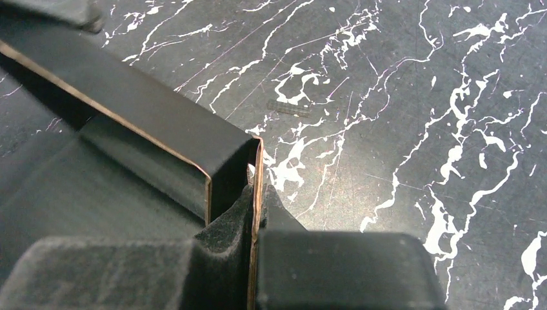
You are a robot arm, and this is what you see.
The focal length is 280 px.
Would panning the wrist camera slightly right bring the paper box at (148, 110) nearer the image centre? No
With 12 o'clock as straight ahead, which is closer to the direction of the paper box at (148, 110) for a viewer at the camera looking where it looks: 3 o'clock or 9 o'clock? 9 o'clock
